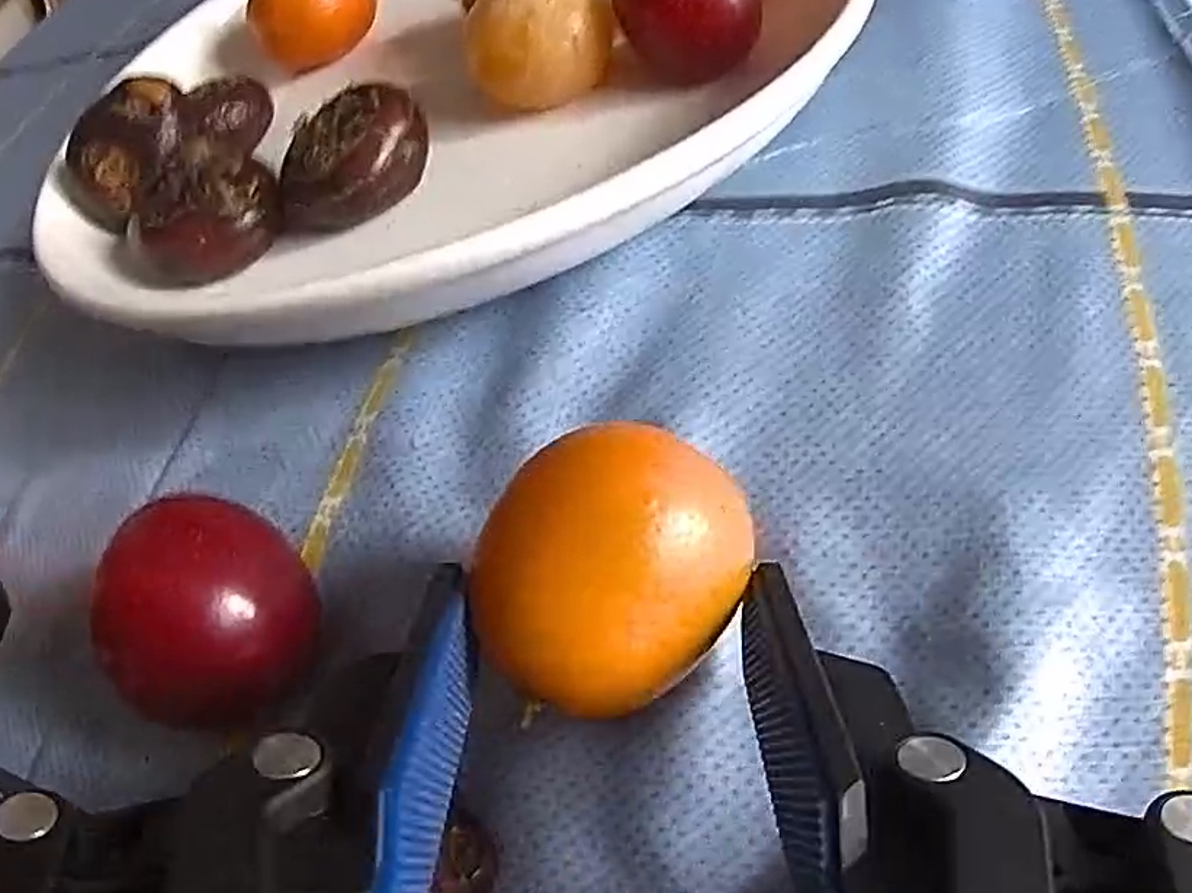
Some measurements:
- If y coordinates were measured upward from the bottom edge of the photo, which of the dark fruit at pixel (353,157) or the orange fruit at pixel (610,564) would have the smaller y?
- the orange fruit
- Placing cropped thumbnails of the dark fruit at pixel (353,157) and the orange fruit at pixel (610,564) side by side in their original left-to-right order, which would be at the left end, the orange fruit at pixel (610,564) or the dark fruit at pixel (353,157)?
- the dark fruit
- If the dark fruit at pixel (353,157) and the orange fruit at pixel (610,564) swapped places, would the dark fruit at pixel (353,157) end up farther right in the picture?
- yes
- If the photo were flipped upside down, which of the orange fruit at pixel (610,564) or the dark fruit at pixel (353,157) would end up nearer the bottom edge?
- the dark fruit
